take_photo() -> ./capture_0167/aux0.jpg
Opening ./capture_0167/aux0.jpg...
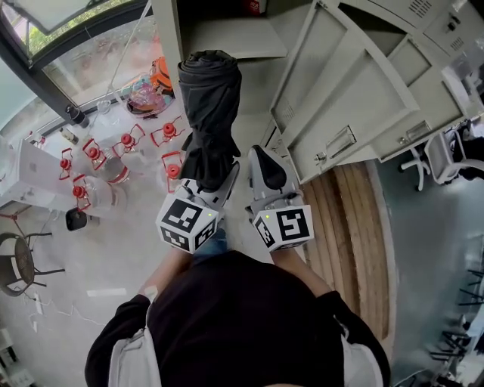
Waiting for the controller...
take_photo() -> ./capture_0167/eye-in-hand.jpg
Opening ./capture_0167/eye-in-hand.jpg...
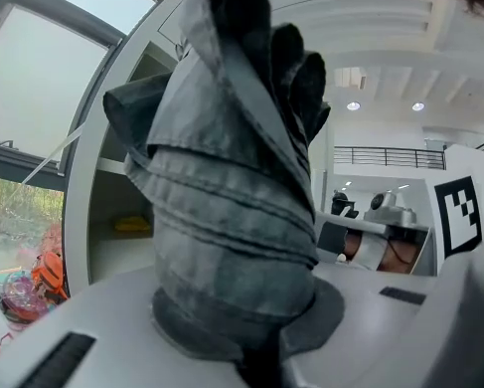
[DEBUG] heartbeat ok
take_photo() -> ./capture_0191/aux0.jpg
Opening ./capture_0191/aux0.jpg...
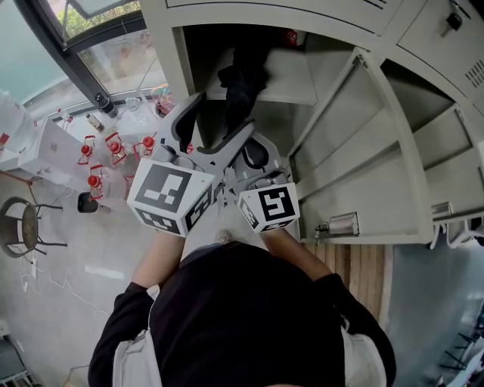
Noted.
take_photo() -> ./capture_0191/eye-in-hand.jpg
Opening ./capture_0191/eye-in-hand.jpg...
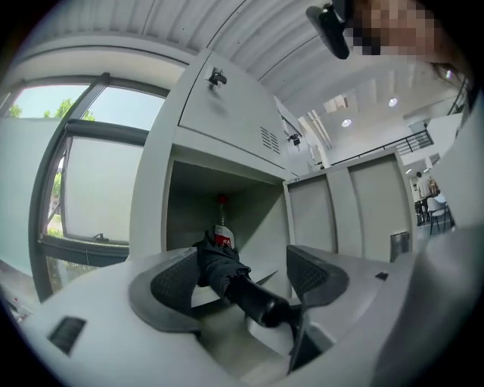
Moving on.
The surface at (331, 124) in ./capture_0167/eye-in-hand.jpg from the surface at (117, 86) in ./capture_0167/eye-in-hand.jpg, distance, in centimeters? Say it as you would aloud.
thirty-eight centimetres
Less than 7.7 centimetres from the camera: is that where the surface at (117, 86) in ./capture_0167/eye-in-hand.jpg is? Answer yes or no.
no
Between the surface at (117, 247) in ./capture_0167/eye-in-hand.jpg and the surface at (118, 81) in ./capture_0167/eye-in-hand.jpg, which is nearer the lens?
the surface at (118, 81) in ./capture_0167/eye-in-hand.jpg
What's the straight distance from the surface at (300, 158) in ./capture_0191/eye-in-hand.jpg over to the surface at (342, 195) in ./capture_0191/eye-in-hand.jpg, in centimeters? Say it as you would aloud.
twenty-five centimetres
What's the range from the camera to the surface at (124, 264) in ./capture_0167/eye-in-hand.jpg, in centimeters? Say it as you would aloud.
twenty-seven centimetres
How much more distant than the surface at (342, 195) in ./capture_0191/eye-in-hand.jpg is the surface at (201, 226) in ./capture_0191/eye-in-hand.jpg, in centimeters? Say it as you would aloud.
thirty-one centimetres
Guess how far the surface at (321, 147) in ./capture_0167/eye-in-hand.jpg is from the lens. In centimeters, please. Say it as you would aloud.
twenty-six centimetres
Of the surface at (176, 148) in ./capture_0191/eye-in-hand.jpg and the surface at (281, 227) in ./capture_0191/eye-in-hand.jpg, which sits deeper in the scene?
the surface at (281, 227) in ./capture_0191/eye-in-hand.jpg
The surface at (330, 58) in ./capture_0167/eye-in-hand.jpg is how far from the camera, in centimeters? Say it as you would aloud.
one hundred four centimetres
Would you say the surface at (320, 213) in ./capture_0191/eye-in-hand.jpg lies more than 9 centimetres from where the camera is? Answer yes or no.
yes
